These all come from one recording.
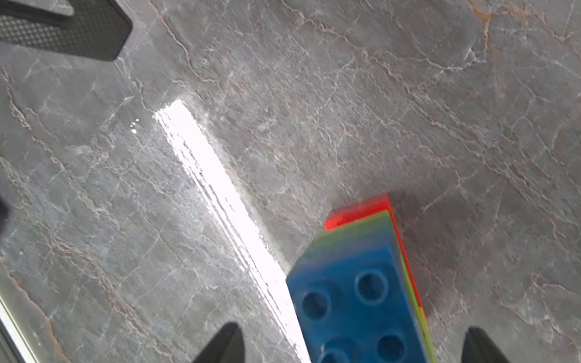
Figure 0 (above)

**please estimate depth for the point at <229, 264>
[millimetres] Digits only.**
206

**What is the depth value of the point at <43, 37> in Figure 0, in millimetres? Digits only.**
122

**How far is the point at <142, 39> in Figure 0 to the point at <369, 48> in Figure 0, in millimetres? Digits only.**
121

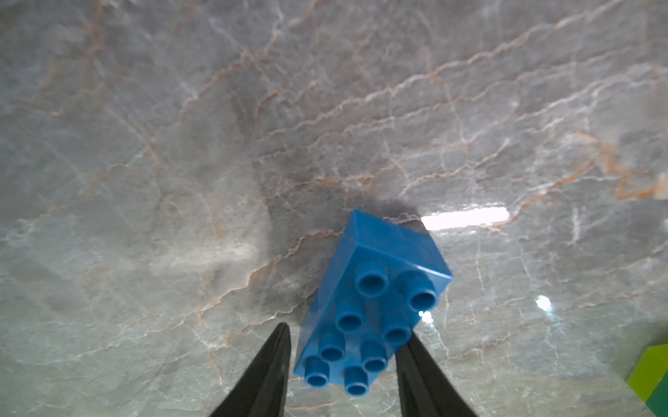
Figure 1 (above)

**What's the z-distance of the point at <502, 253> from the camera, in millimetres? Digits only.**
87

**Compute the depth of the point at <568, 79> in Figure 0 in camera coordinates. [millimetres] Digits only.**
157

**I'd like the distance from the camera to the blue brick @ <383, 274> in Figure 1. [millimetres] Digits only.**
62

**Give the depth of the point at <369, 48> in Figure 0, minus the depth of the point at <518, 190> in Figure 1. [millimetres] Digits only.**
101

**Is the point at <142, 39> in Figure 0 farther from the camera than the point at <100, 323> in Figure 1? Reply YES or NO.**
YES

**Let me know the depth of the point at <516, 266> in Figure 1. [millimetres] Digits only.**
90

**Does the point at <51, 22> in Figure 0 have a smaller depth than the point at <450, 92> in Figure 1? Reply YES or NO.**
NO

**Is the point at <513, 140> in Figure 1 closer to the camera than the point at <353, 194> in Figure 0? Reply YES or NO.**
YES

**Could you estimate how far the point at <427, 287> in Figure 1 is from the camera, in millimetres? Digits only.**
63

